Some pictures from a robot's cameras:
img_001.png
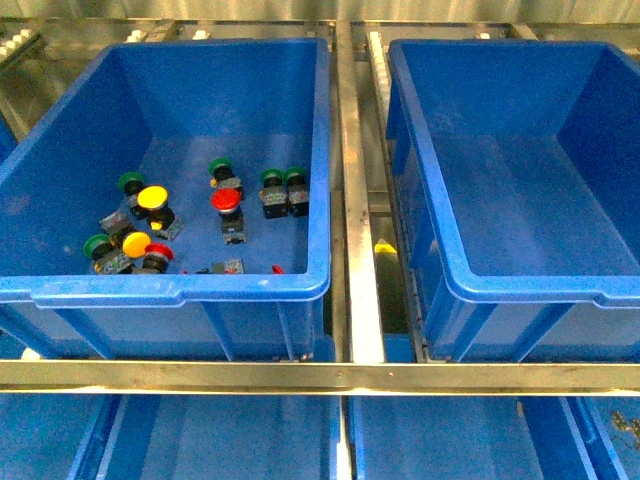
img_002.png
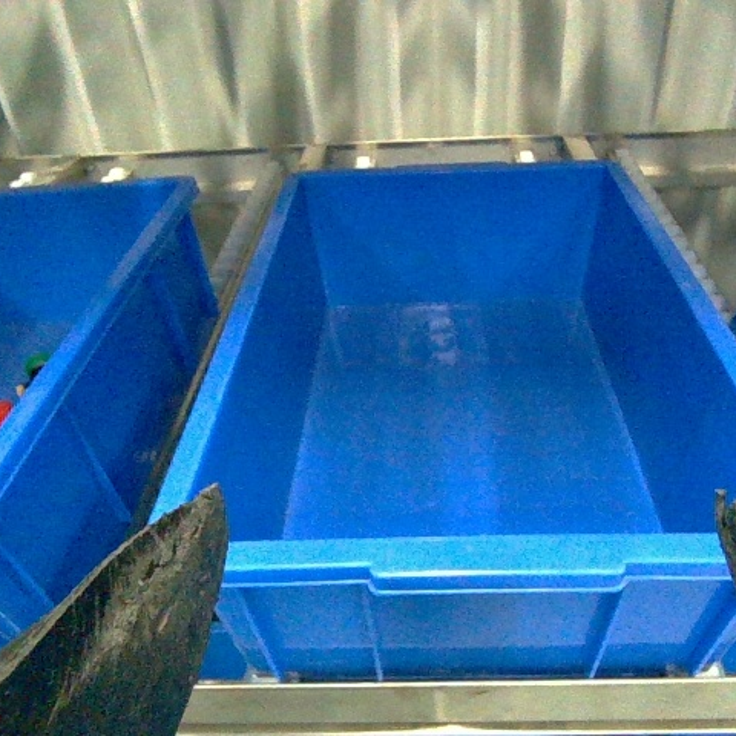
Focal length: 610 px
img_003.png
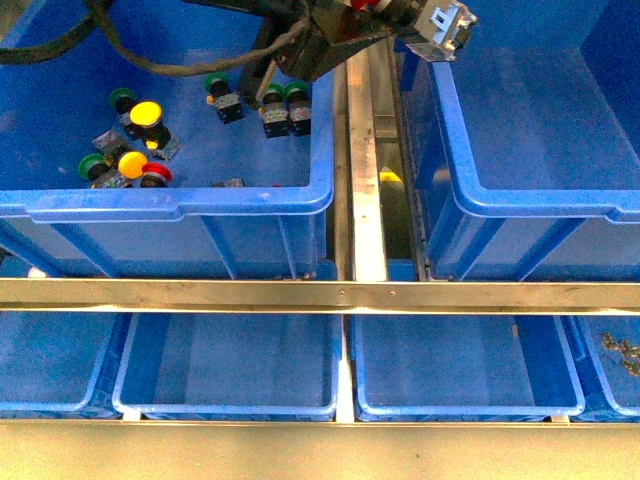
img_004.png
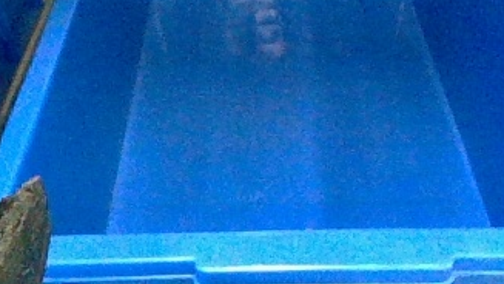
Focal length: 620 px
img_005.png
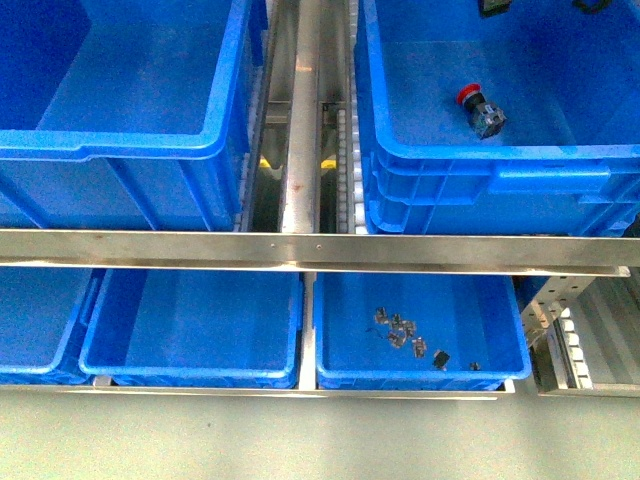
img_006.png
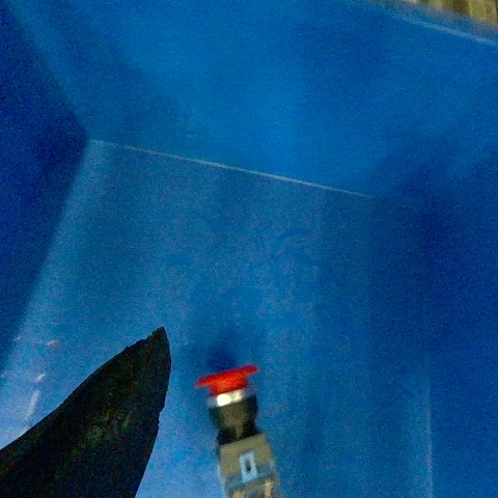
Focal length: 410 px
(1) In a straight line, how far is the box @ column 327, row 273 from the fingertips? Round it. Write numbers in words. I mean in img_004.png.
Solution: twenty-one centimetres
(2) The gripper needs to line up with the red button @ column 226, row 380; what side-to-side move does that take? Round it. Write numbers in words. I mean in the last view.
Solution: five centimetres to the left
